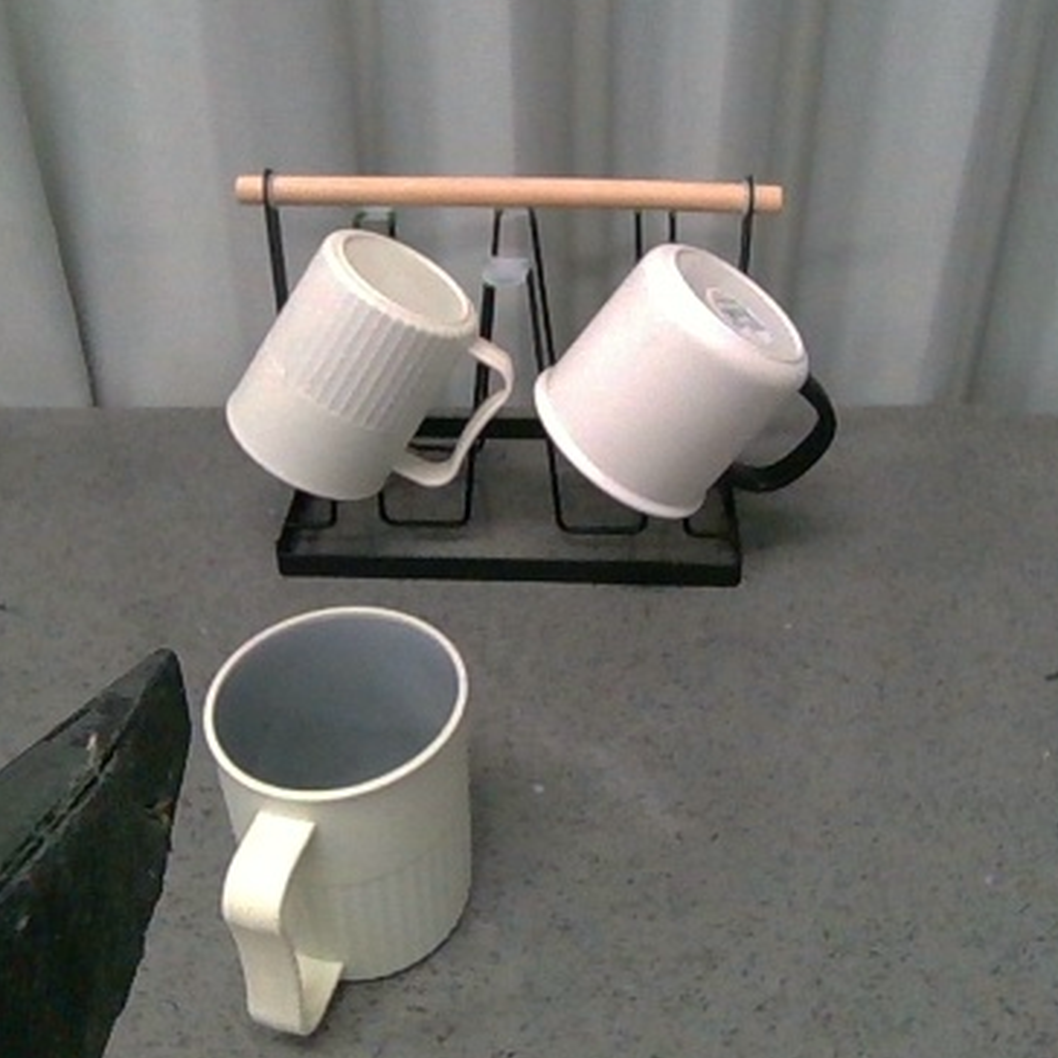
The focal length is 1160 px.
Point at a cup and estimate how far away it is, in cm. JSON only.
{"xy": [347, 832], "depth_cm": 33.5}
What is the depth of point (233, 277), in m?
0.66
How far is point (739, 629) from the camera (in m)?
0.53
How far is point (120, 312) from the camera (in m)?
0.68
